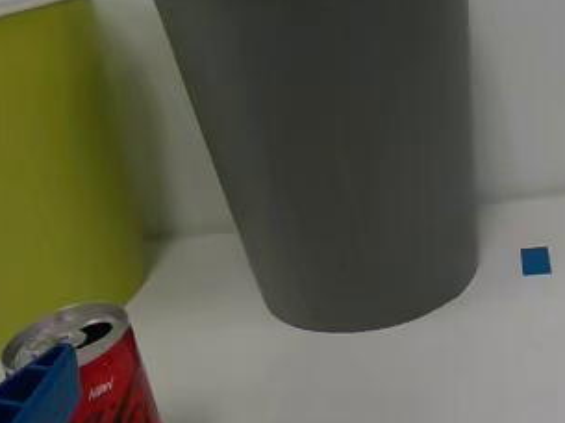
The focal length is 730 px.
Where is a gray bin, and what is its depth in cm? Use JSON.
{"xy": [336, 117], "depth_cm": 40.4}
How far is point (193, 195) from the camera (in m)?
0.638
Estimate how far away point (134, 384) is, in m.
0.293
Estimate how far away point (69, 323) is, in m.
0.298
